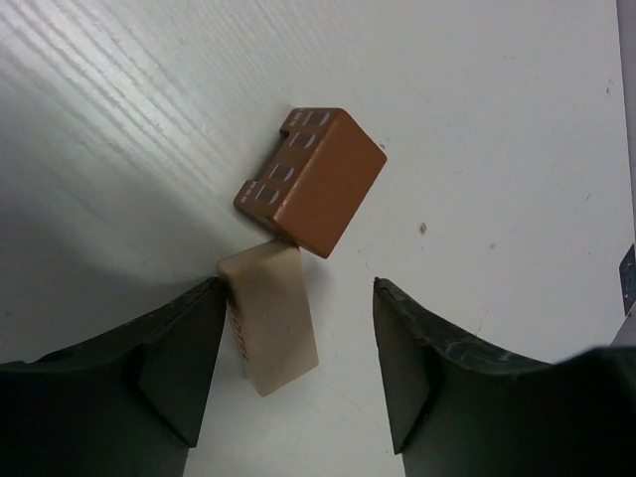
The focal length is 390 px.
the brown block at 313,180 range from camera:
13 cm.
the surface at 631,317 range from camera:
52 cm.
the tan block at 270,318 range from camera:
15 cm.
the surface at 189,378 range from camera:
11 cm.
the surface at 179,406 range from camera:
10 cm.
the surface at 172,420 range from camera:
9 cm.
